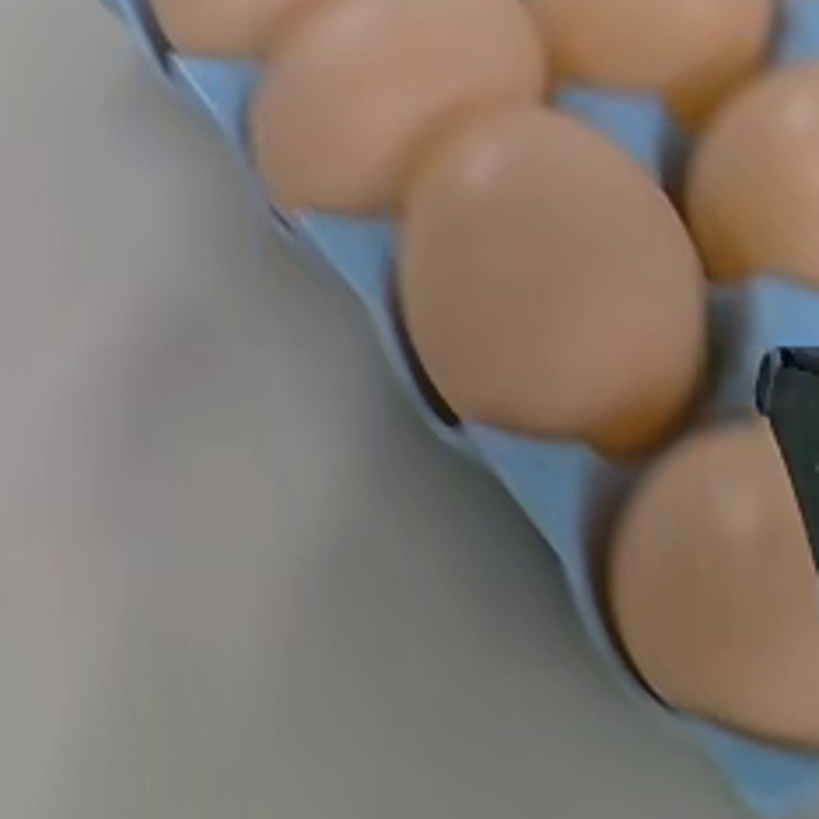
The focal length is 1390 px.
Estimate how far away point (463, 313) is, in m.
0.188
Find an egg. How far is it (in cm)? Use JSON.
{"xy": [547, 271], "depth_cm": 18.4}
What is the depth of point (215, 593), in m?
0.211
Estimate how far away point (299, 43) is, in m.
0.226
